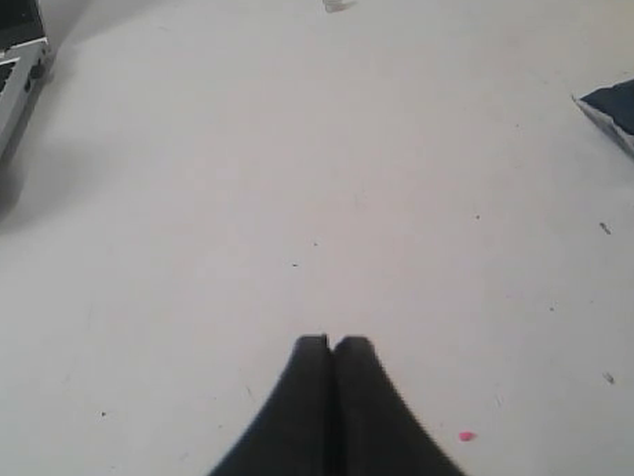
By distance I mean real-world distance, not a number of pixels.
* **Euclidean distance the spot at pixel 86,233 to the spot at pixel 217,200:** 7.6cm
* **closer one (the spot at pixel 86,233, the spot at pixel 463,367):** The spot at pixel 463,367
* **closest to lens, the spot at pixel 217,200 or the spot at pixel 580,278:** The spot at pixel 580,278
